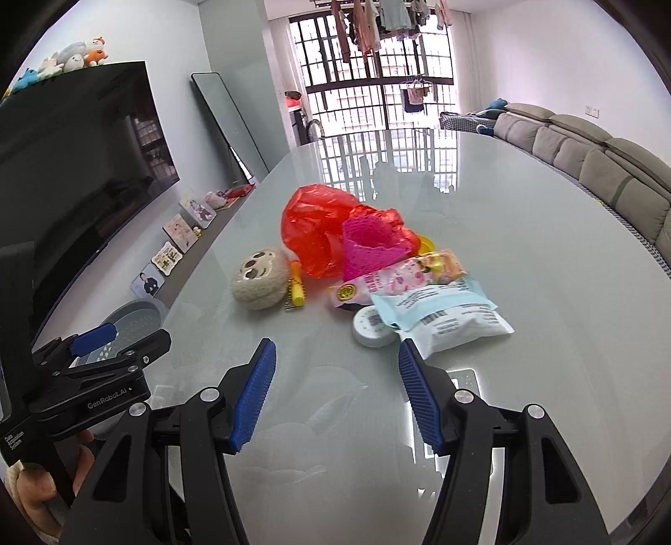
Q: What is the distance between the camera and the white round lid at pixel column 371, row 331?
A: approx. 8.0 in
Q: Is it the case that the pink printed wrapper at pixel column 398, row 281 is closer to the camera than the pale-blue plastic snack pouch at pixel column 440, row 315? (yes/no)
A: no
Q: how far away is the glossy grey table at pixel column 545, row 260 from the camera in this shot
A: approx. 9.6 in
